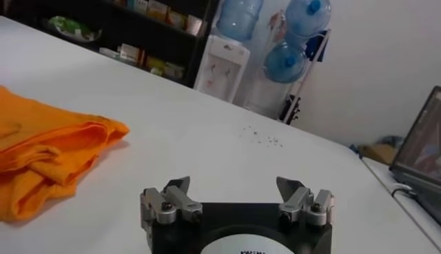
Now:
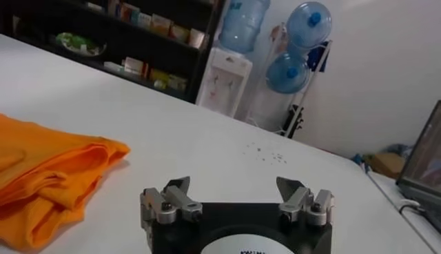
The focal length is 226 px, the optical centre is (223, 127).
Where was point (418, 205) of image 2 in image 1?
[410, 189]
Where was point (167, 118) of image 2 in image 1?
[164, 101]
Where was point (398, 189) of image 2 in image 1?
[391, 174]
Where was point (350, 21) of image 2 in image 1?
[349, 10]
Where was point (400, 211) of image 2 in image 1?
[392, 194]
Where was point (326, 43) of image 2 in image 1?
[325, 32]
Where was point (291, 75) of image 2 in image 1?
[289, 64]
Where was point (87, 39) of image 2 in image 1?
[82, 24]
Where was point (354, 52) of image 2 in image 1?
[352, 42]
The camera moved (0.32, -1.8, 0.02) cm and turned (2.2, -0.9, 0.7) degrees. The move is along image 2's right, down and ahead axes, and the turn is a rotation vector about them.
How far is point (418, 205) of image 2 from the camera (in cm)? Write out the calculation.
In image 1: (410, 189)
Lens distortion: small
Corrected for the turn = (410, 189) rotated by (-2.2, 0.9, -0.7) degrees = (419, 197)
Disparity in y = 197 - 205 = -8 px, too small to triangulate
Depth ~ 53.4 cm
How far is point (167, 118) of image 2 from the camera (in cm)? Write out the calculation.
In image 1: (164, 101)
Lens distortion: small
Corrected for the turn = (164, 101) rotated by (-2.2, 0.9, -0.7) degrees = (168, 111)
Disparity in y = 111 - 118 = -7 px, too small to triangulate
Depth ~ 55.0 cm
